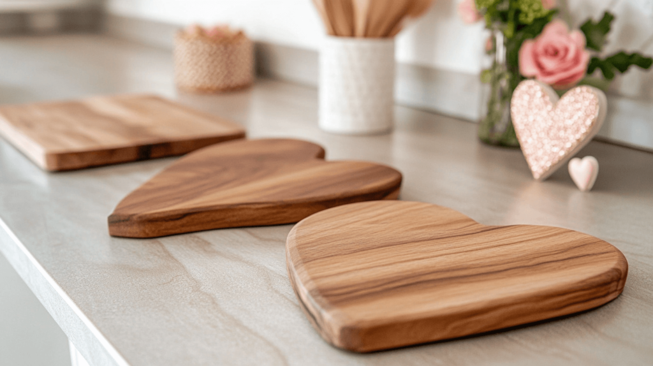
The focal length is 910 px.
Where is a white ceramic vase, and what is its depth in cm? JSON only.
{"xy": [357, 85], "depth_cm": 134.7}
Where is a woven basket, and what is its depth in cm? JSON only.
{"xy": [212, 63], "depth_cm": 170.2}
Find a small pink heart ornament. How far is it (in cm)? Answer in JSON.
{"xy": [554, 123], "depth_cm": 108.6}
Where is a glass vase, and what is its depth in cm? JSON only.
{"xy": [497, 99], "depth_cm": 125.5}
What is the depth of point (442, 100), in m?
1.530
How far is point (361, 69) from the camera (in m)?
1.341
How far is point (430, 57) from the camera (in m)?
1.544
